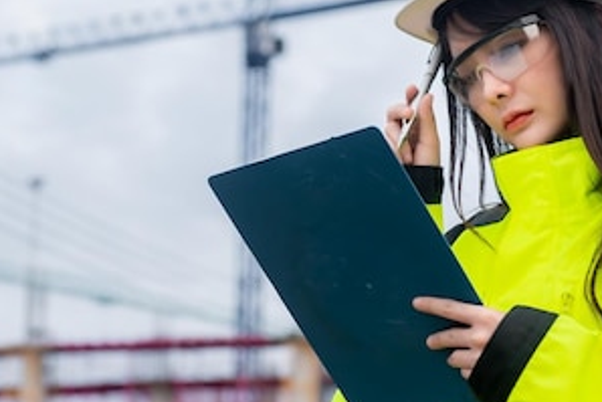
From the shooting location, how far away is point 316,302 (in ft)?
6.95

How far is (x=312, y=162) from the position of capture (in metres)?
2.03

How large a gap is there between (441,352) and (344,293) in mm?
141

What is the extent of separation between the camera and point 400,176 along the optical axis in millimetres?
1974

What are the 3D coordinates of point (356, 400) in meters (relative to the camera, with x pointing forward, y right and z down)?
(2.20, 0.07, 0.26)

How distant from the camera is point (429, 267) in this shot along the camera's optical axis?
203 cm

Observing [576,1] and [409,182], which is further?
[576,1]

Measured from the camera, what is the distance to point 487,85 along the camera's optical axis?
7.65 feet

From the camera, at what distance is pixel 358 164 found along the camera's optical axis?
2.00 meters

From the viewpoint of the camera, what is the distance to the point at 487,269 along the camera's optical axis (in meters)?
2.36

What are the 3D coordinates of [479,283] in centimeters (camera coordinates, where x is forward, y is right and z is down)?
(235, 25, 12)

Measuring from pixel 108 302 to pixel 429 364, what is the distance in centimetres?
6414

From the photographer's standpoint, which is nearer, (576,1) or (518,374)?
(518,374)

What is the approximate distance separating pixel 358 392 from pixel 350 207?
0.30 m

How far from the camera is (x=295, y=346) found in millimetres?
19209

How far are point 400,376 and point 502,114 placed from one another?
1.41 ft

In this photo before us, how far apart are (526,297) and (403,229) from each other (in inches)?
11.0

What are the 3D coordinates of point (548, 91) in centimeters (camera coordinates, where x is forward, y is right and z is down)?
(230, 34, -15)

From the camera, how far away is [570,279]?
218cm

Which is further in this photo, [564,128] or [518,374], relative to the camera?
[564,128]

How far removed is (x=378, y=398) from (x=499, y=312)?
24 centimetres
